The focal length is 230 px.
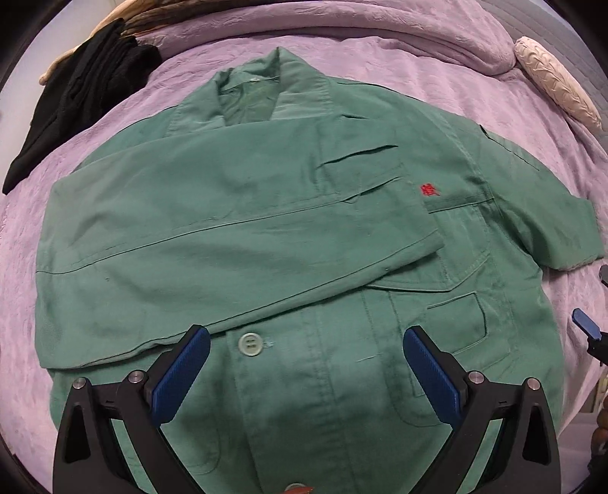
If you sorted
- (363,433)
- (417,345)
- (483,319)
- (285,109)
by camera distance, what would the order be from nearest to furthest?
(417,345) → (363,433) → (483,319) → (285,109)

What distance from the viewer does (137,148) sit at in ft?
0.582

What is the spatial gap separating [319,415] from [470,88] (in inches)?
20.34

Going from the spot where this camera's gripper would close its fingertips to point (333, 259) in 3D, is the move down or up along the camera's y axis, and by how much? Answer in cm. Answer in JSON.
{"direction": "up", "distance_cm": 3.3}

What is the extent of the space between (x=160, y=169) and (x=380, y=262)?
0.203 metres

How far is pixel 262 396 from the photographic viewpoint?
0.130 metres

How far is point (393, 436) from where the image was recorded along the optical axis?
4.58 inches

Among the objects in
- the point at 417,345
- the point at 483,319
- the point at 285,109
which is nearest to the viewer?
the point at 417,345

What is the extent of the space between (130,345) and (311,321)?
0.142 metres

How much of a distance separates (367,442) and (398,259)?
13.0 centimetres

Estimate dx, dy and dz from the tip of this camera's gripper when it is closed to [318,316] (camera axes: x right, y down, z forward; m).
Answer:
(0.009, 0.004, 0.019)

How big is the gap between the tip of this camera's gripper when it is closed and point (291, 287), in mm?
29

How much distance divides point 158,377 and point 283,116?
22.1cm

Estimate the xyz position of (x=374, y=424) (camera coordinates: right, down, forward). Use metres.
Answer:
(0.046, 0.112, 0.122)

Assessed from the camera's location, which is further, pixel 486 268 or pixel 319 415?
pixel 486 268

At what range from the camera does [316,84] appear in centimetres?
20.6

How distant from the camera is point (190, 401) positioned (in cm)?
12.5

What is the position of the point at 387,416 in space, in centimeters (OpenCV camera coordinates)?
(5.5, 10.8, 12.4)

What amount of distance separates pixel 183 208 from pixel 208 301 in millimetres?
76

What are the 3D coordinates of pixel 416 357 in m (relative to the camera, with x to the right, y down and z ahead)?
(0.049, 0.045, 0.089)

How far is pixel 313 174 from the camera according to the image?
0.573 feet

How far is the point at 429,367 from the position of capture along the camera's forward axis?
0.076 m

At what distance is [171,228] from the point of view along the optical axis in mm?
159

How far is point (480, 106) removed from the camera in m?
0.246

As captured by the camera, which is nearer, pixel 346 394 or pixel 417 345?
pixel 417 345

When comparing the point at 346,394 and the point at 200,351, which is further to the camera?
the point at 346,394

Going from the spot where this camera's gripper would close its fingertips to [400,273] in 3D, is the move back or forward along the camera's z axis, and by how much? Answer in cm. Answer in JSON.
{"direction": "forward", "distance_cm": 2.9}
